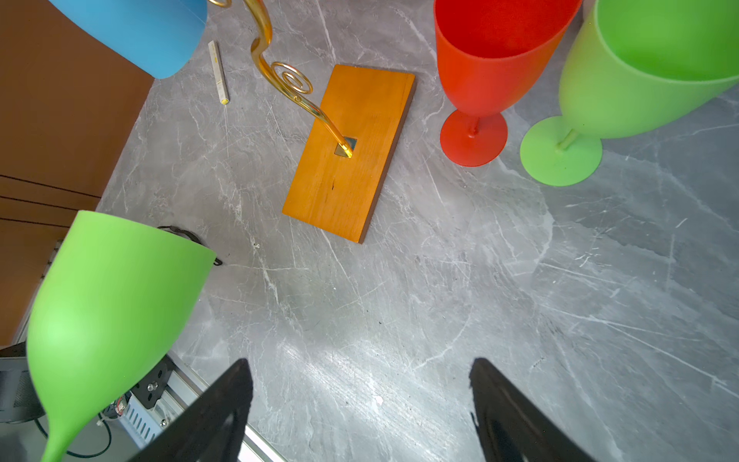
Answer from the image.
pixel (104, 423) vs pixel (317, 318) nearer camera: pixel (317, 318)
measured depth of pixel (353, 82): 353 millimetres
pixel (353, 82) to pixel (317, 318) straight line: 298 millimetres
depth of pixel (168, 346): 172 millimetres
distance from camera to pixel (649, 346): 233 millimetres
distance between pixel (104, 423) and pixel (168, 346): 437 millimetres
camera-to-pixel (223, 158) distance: 434 millimetres
